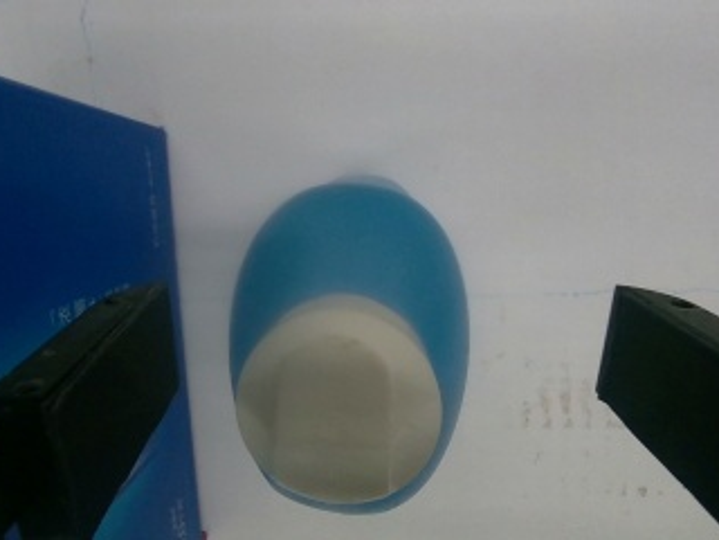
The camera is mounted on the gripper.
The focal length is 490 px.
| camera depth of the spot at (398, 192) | 10 inches |
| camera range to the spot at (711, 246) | 11 inches |
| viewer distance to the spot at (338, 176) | 10 inches |
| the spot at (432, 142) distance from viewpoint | 10 inches |
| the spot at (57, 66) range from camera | 10 inches |
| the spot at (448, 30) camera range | 10 inches |
